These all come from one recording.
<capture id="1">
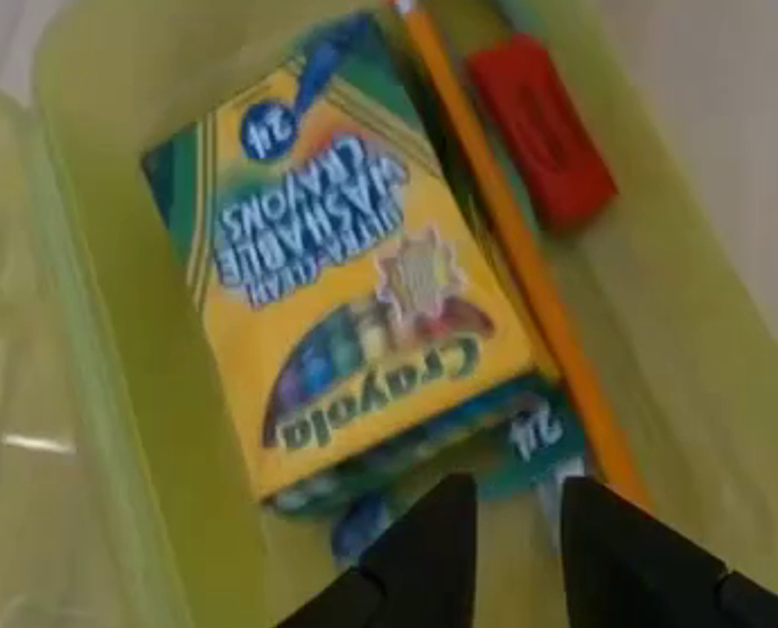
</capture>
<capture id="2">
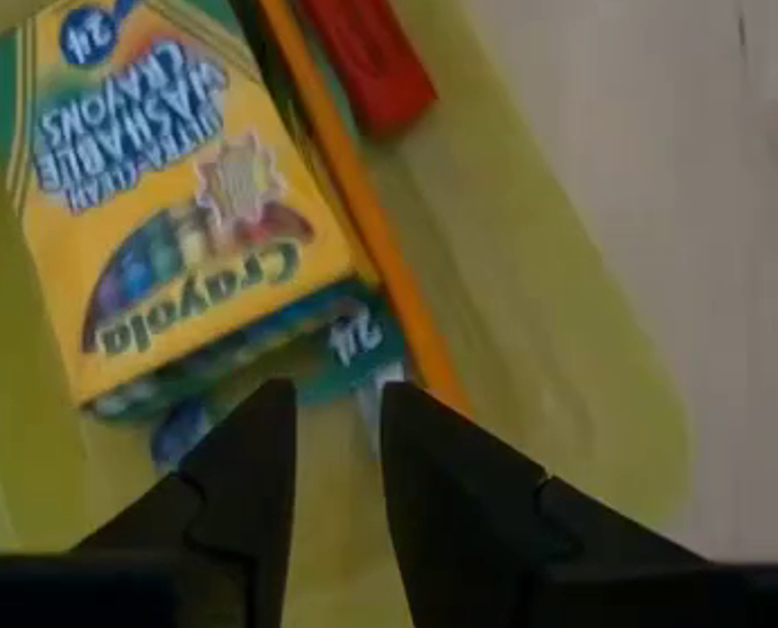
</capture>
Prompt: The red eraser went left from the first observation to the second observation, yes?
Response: yes

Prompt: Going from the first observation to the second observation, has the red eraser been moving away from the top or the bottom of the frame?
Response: the bottom

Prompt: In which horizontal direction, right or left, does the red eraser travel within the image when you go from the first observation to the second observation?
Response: left

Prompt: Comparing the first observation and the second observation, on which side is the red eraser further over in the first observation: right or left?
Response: right

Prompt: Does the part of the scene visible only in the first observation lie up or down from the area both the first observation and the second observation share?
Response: up

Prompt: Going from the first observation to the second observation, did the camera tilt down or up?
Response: down

